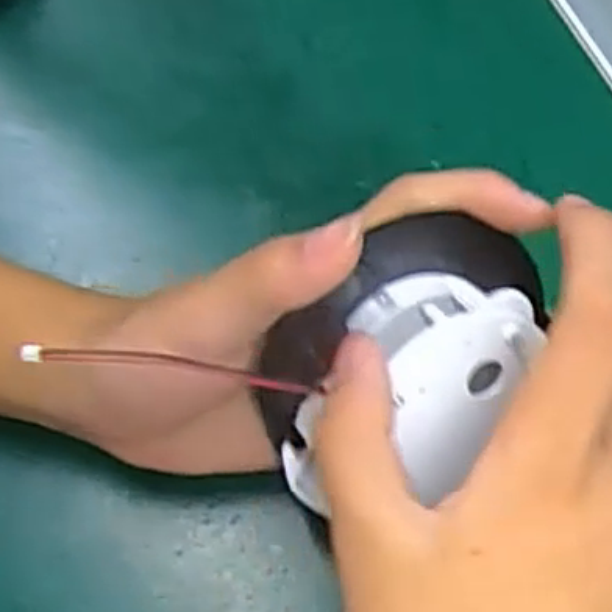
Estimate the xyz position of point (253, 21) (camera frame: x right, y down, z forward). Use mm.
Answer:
(-23, -126, 461)

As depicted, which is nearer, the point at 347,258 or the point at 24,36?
the point at 347,258

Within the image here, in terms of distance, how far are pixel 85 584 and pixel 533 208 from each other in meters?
0.215

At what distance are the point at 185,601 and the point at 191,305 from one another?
143mm

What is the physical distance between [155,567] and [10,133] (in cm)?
20.8

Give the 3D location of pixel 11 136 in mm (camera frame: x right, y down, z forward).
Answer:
(-131, -76, 470)

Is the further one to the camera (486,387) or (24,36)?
(24,36)

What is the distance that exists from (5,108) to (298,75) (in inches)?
5.21

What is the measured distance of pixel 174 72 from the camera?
0.457 meters

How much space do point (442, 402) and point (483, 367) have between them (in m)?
0.015

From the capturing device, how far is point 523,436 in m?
0.255

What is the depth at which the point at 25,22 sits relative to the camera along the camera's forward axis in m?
0.462

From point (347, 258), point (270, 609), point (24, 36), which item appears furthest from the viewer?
point (24, 36)

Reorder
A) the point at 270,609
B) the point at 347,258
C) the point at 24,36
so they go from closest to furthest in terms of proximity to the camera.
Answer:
the point at 347,258 → the point at 270,609 → the point at 24,36

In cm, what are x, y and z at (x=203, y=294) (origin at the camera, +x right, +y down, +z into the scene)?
(-2.8, -0.3, 29.0)

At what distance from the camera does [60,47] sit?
1.511 feet

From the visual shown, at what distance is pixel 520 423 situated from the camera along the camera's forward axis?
0.840ft

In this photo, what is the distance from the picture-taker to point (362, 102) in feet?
1.477

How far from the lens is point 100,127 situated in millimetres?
464

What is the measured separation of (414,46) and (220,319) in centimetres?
21.8

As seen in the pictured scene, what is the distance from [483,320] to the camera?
285 millimetres

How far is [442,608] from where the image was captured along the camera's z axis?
24.5 cm
